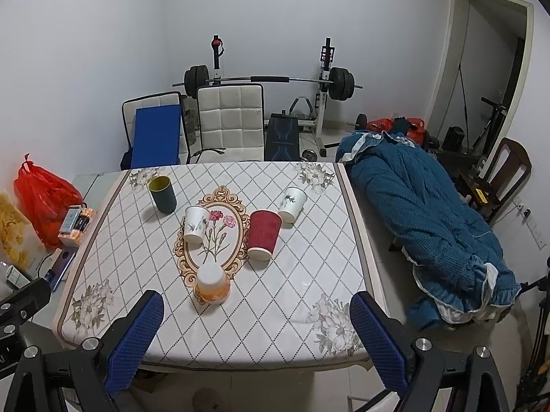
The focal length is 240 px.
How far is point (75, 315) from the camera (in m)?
0.51
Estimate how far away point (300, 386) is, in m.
0.98
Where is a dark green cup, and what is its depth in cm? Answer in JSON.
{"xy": [160, 188], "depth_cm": 70.8}
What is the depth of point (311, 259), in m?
0.63
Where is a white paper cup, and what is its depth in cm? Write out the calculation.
Location: (195, 223)
Opposite edges: (194, 244), (197, 205)
Apparent span = √((197 − 194)² + (244 − 205)²) = 39 px
Physical span ≈ 10.8 cm
Depth = focal length × physical span ÷ apparent span = 240 × 10.8 ÷ 39 = 66.5 cm
